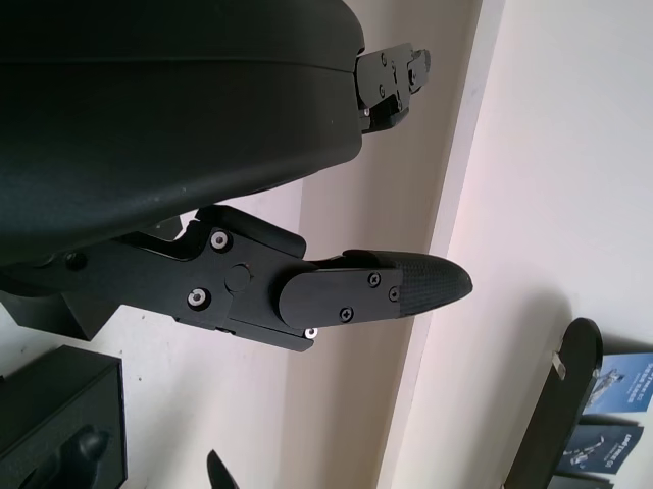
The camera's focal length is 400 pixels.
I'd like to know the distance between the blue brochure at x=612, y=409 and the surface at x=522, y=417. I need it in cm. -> 4.8
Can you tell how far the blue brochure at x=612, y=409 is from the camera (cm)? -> 19.9
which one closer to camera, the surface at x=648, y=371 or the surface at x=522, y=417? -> surface at x=648, y=371
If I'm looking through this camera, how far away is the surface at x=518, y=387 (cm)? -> 22.5
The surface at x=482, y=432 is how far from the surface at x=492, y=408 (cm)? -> 2.0
